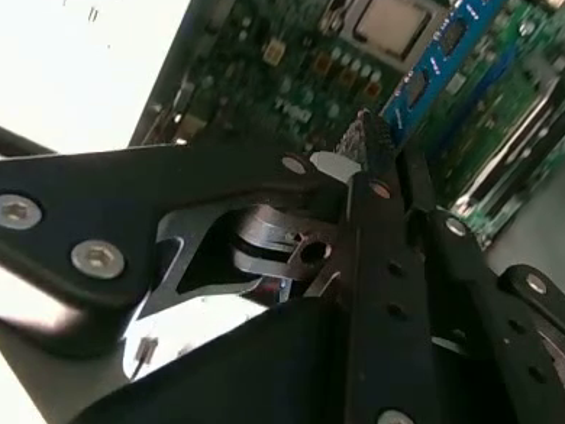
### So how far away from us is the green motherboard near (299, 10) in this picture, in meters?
0.347

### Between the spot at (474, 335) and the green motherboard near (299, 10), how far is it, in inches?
11.5

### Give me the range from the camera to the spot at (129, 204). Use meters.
0.089

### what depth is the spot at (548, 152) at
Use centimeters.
37.5

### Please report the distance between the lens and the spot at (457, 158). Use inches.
13.6

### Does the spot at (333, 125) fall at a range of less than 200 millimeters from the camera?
No

